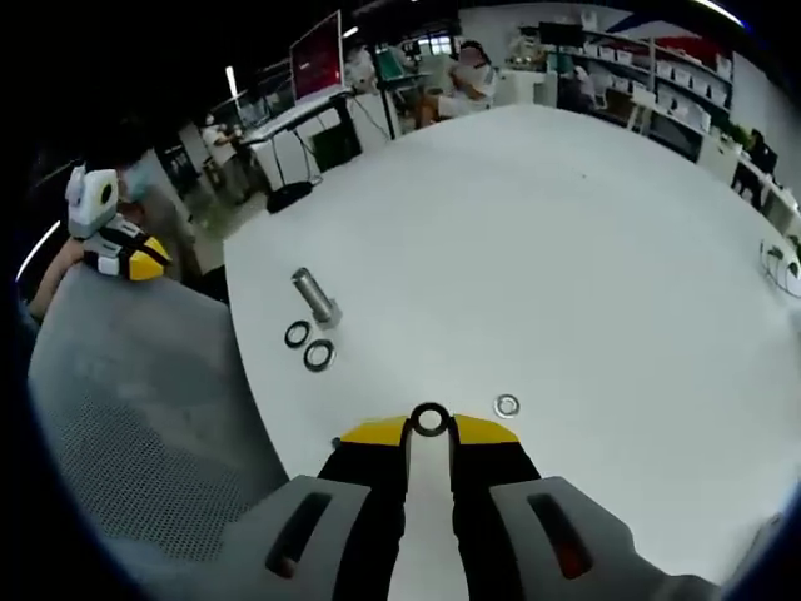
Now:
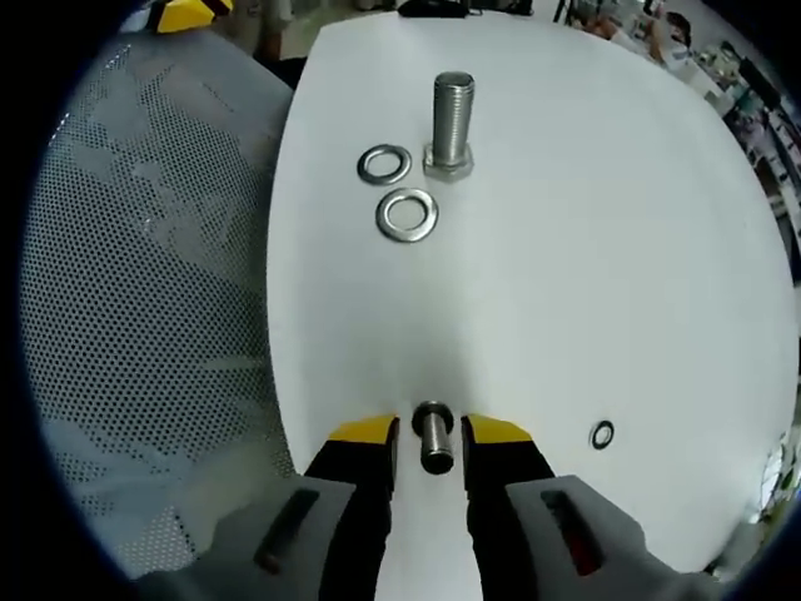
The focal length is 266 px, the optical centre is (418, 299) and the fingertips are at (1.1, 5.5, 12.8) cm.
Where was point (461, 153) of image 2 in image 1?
[330, 308]
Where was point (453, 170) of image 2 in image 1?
[331, 320]
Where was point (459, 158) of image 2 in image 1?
[331, 311]
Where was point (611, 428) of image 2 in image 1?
[514, 398]
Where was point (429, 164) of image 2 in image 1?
[319, 322]
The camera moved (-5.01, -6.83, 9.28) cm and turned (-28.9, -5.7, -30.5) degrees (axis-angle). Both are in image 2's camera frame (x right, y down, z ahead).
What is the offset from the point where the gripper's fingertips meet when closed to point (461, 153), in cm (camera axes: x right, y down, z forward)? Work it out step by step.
Same point in image 1: (330, 308)
Lens distortion: too large to triangulate
Estimated depth ≈ 13.7 cm
Right of the camera ≈ 2.5 cm
Down from the camera ≈ -8.6 cm
From the fingertips = (right, down, depth) - fingertips = (2.5, -8.6, 13.7) - (1.1, 5.5, 12.8) = (1.4, -14.1, 0.9) cm
Between the fingers? no
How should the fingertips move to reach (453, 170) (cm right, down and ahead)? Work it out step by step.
Same point in image 1: (331, 320)
Lens distortion: too large to triangulate
Estimated depth ≈ 14.6 cm
Right of the camera ≈ 2.1 cm
Down from the camera ≈ -7.8 cm
From the fingertips = (right, down, depth) - fingertips = (2.1, -7.8, 14.6) - (1.1, 5.5, 12.8) = (1.0, -13.3, 1.8) cm
Between the fingers? no
